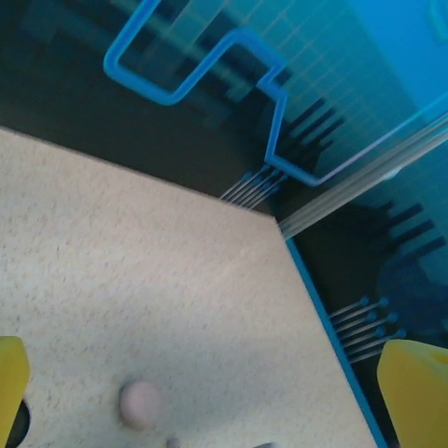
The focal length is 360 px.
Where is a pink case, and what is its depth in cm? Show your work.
Pixel: (141, 403)
Opposite edges: (119, 405), (161, 405)
Apparent size = 161 - 119 = 42 px
True size ~ 4.8 cm
Distance from the camera = focal length * true size / apparent size = 360 * 4.8 / 42 = 41.1 cm
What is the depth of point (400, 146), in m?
0.81
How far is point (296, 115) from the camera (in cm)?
64.5
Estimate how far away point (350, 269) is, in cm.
87.2
